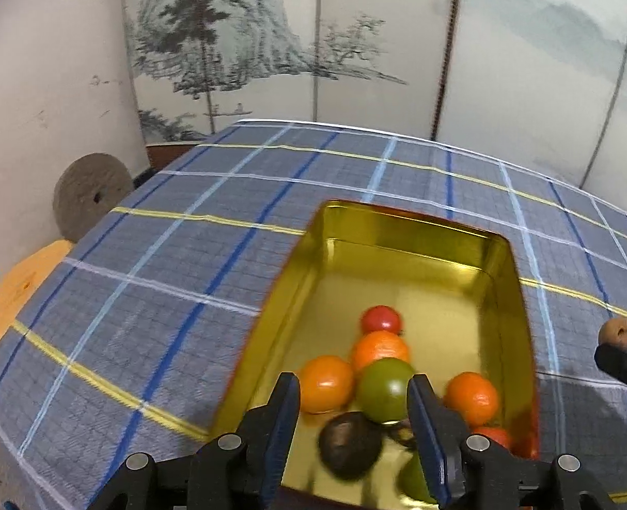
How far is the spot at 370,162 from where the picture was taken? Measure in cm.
About 47 centimetres from the camera.
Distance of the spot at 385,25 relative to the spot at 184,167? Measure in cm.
The distance is about 73 centimetres.
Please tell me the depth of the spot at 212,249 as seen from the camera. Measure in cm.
The camera is 32 centimetres from the spot at 212,249.
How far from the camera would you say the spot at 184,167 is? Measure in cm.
Depth: 49 centimetres.
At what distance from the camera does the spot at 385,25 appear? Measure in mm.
It's about 754 millimetres away.
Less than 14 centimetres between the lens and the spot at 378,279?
No
